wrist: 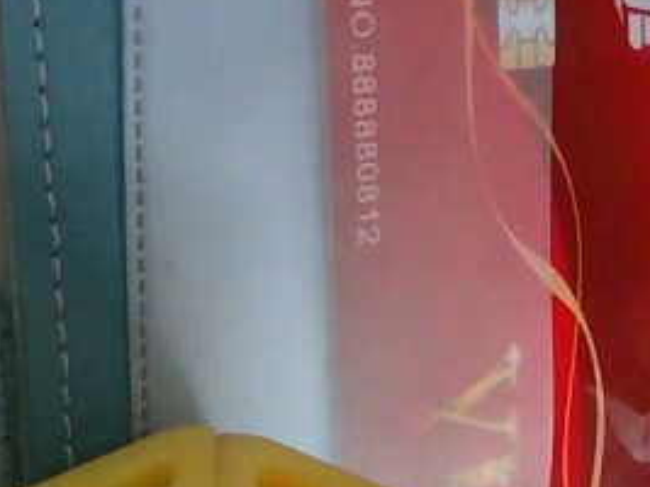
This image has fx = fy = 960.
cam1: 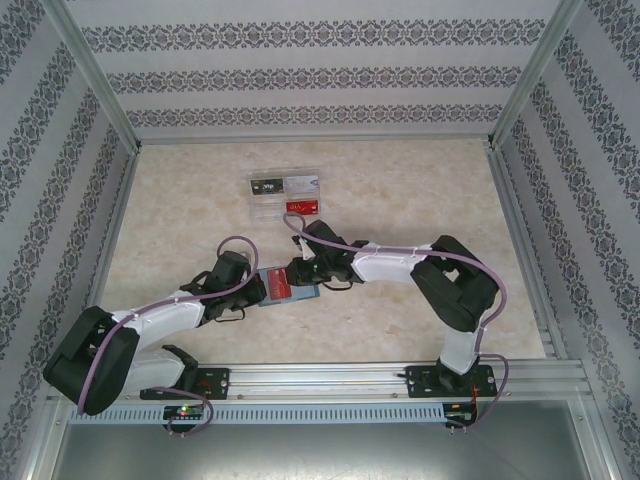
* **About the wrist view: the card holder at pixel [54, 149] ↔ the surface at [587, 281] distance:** 67 mm
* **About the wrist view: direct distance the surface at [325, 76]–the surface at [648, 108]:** 47 mm
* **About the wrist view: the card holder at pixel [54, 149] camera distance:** 83 mm
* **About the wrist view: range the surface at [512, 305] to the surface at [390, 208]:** 21 mm
